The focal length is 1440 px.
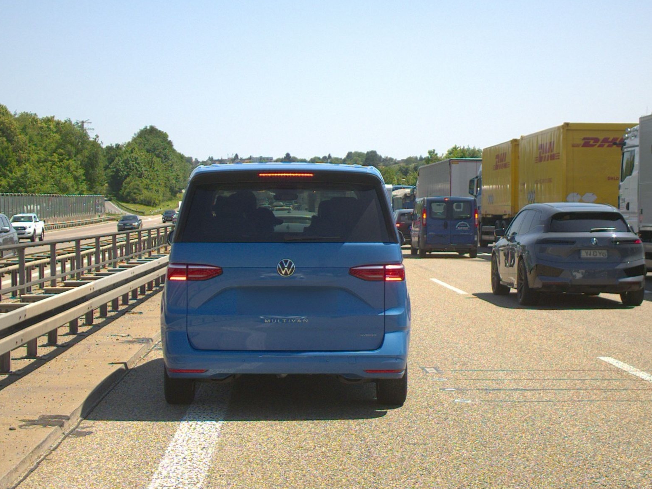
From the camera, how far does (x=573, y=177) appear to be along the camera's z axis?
139 ft

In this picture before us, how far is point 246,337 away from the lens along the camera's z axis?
10380mm

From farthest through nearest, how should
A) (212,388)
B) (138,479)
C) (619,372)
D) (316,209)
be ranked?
1. (619,372)
2. (212,388)
3. (316,209)
4. (138,479)

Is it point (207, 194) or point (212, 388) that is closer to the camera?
point (207, 194)

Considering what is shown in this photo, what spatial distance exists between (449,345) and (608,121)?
26.5m

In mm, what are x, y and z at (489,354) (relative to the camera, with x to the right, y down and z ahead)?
(1774, 1185, 15640)

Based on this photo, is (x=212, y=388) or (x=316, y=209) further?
(x=212, y=388)

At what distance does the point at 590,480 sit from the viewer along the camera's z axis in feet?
27.6

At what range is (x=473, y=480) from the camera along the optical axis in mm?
8287

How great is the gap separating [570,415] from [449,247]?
34.6 meters

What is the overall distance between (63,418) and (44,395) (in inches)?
46.1

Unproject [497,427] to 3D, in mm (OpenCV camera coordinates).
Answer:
(1227, 1302, 10382)

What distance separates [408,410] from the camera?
10931mm

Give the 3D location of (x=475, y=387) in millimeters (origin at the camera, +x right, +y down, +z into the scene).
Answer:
(1317, 1254, 12757)

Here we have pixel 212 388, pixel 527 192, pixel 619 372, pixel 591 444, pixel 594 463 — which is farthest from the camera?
pixel 527 192

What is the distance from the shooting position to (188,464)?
8722 millimetres

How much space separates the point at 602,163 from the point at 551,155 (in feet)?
13.0

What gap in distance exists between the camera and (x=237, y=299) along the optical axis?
10.4 metres

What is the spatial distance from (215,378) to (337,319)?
0.97 meters

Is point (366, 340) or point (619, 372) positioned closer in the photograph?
point (366, 340)

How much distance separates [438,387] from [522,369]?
6.05 ft

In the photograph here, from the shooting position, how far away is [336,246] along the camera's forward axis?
1033 cm

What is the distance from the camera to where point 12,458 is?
27.8 ft
